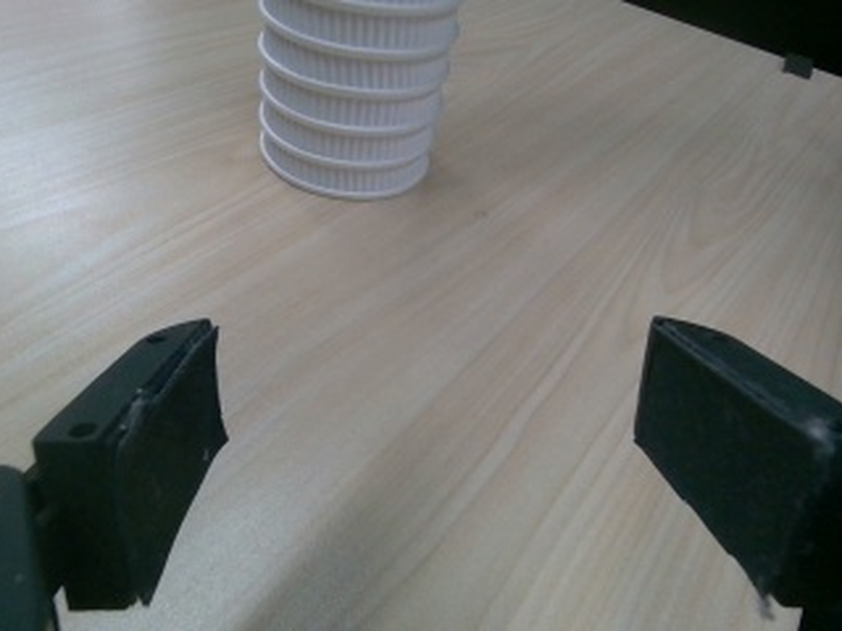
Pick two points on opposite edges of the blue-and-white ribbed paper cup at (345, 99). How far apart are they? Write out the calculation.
True size ≈ 7.1 cm
Edge pixels: (264, 99), (440, 99)
Size in the image = 440 - 264 = 176 px
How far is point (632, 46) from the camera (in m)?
0.433
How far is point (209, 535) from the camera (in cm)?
14.0
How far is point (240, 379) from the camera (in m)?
0.173
